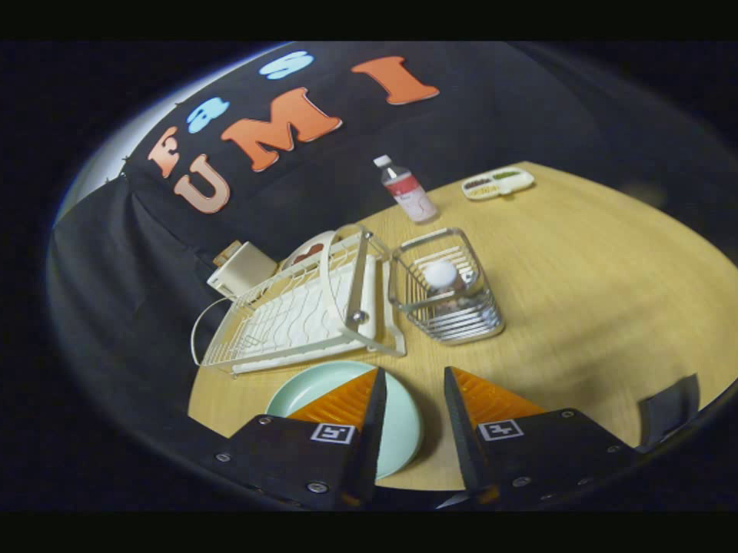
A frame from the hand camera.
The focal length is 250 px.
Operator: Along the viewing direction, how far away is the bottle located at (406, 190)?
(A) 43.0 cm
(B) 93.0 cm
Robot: (A) 43.0 cm
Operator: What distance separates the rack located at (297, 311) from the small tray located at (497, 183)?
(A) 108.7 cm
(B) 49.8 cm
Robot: (B) 49.8 cm
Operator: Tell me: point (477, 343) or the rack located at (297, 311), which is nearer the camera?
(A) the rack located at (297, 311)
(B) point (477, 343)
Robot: (B) point (477, 343)
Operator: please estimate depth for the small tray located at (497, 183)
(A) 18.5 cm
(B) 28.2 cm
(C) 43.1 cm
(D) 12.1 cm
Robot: (C) 43.1 cm
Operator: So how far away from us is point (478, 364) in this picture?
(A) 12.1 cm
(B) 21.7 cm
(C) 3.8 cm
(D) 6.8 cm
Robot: (B) 21.7 cm
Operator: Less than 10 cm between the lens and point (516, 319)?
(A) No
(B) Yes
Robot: (A) No
